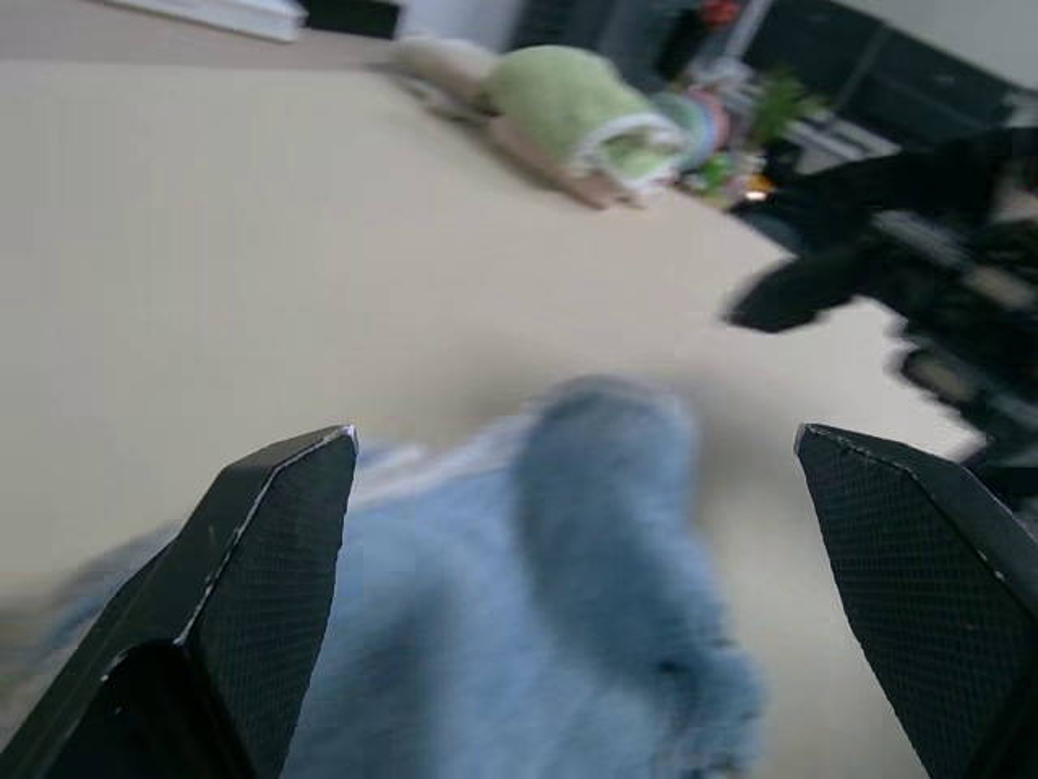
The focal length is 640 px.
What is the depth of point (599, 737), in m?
0.139
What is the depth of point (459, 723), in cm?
12.2
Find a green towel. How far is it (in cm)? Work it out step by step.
Pixel: (563, 96)
Edges: (516, 52), (654, 180)
Size in the image = sqrt((654 - 516)^2 + (180 - 52)^2) = 188 px
Physical size: about 15.3 cm
Depth = focal length * physical size / size in the image = 640 * 15.3 / 188 = 52.1 cm
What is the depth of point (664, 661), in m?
0.149
